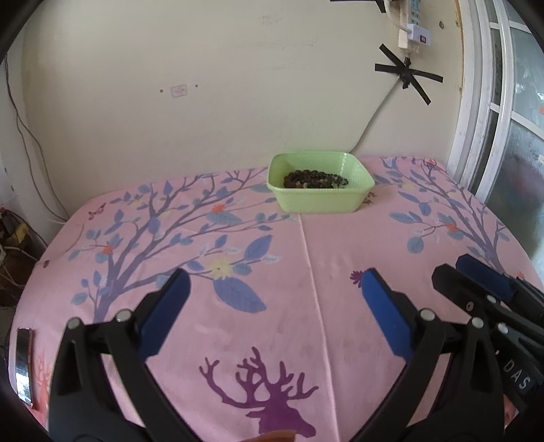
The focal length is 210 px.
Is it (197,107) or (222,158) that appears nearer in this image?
(197,107)

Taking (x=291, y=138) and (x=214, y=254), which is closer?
(x=214, y=254)

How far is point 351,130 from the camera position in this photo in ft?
1.40

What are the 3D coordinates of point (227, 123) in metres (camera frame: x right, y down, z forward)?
(-0.097, -0.191, 0.397)

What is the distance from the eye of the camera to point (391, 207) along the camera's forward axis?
1.099ft

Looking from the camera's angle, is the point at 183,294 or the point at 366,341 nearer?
the point at 183,294

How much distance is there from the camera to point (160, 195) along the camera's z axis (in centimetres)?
42.2

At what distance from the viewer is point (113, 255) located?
0.28 meters

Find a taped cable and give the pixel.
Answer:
(404,72)

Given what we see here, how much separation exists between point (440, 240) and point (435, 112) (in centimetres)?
39.0

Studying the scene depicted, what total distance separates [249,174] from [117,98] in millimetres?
367

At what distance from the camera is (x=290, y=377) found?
149 mm

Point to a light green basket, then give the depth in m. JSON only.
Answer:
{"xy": [354, 170], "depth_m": 0.389}

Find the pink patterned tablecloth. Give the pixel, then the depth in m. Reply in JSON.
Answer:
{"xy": [306, 259], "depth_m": 0.263}

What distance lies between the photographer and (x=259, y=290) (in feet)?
0.75

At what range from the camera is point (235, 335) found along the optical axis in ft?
0.61

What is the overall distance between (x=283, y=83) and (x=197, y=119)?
188 mm

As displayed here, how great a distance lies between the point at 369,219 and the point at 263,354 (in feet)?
0.83

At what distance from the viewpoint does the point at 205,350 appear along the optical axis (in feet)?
0.56

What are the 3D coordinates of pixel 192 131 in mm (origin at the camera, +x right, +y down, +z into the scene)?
(-175, -179, 397)
